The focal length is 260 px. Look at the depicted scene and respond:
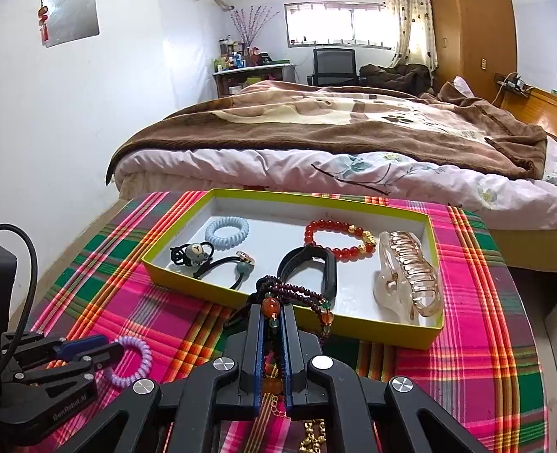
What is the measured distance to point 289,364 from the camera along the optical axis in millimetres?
78

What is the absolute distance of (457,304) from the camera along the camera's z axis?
19.6 centimetres

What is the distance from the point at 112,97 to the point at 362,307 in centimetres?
173.6

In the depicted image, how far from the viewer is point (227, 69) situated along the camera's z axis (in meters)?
2.257

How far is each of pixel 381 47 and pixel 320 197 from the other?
8.956 ft

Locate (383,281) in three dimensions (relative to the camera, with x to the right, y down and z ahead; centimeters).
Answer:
(9.5, 4.8, 21.6)

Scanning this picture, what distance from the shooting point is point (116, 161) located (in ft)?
2.482

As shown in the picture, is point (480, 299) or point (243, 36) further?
point (243, 36)

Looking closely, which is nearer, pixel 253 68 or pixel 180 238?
pixel 180 238

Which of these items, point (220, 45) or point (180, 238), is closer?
point (180, 238)

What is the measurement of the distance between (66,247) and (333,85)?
255.9 cm

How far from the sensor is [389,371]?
15.8cm

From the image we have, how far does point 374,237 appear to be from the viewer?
278mm

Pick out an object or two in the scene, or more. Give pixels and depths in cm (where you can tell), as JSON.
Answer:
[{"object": "brown blanket", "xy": [334, 126], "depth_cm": 81.5}, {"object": "purple coil hair tie", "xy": [131, 361]}, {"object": "black wristband", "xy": [311, 271], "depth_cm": 24.6}, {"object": "yellow-green box", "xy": [313, 325]}, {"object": "red bead bracelet", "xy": [340, 237]}, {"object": "gold chain", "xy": [313, 438]}]

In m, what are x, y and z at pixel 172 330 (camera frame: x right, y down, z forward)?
(-0.095, 0.092, 0.204)

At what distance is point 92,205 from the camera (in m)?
1.215

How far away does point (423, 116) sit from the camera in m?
1.014

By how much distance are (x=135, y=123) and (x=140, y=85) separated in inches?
11.50
